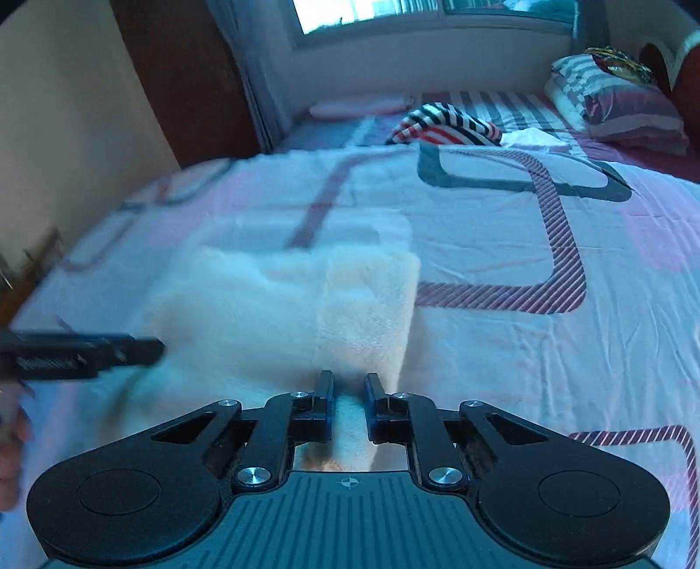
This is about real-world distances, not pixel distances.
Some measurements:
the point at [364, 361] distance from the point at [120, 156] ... 251cm
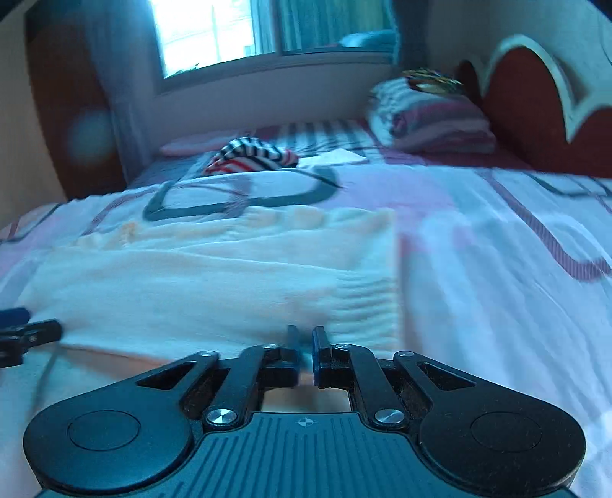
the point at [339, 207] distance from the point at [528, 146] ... 125cm
